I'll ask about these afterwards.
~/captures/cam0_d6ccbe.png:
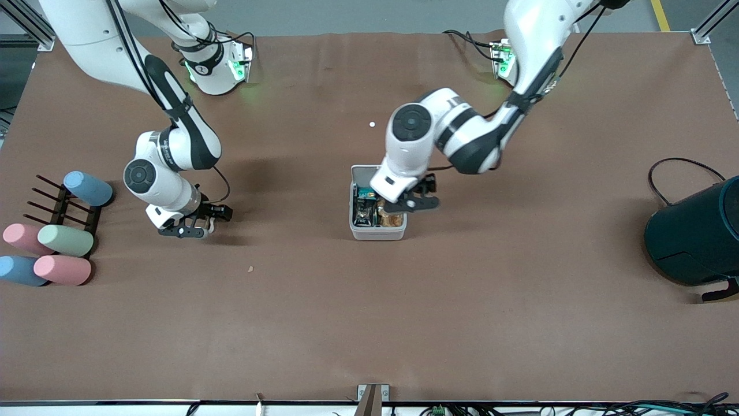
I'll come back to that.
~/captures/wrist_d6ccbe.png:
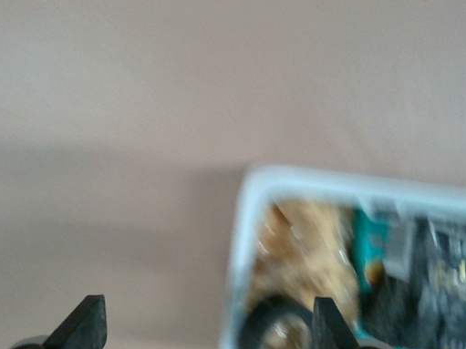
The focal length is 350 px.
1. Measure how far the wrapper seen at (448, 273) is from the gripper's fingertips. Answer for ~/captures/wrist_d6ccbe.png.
12.0 cm
